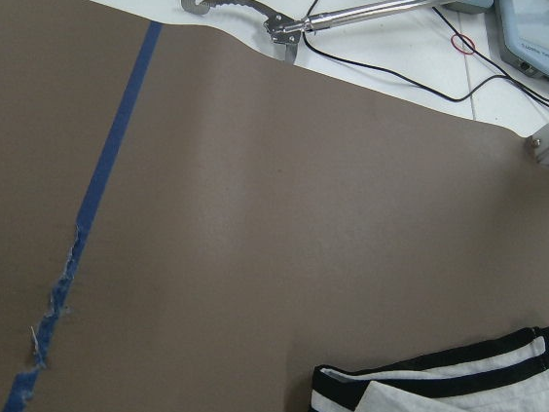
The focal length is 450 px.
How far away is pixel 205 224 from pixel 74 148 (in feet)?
0.33

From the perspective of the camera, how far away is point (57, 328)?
0.807 ft

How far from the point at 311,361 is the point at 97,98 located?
23.5cm

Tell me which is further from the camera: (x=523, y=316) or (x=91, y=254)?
(x=523, y=316)

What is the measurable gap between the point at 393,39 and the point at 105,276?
21.41 inches

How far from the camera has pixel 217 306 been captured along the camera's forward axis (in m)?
0.28

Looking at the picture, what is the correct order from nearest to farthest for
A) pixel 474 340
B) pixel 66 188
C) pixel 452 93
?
pixel 66 188, pixel 474 340, pixel 452 93

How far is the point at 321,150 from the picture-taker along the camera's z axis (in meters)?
0.37

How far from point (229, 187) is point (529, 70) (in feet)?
1.95

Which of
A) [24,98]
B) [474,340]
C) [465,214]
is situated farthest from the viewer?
[465,214]

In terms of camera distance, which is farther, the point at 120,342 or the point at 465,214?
the point at 465,214

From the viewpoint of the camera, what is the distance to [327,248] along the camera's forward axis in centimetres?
32.6

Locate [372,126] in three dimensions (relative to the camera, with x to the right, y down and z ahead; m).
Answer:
(0.085, -0.070, 0.400)

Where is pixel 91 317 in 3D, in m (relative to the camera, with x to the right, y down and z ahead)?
(-0.105, 0.063, 0.254)

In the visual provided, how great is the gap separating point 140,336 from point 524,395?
0.27 m

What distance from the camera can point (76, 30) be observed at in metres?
0.35

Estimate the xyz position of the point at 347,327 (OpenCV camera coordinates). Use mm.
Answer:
(48, 81, 301)

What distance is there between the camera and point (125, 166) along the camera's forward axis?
0.31 meters

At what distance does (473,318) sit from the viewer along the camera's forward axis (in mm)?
337

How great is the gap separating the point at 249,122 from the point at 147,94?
3.15 inches

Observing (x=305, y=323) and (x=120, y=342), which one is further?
(x=305, y=323)

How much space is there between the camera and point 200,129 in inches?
13.41

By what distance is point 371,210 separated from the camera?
35.5 cm
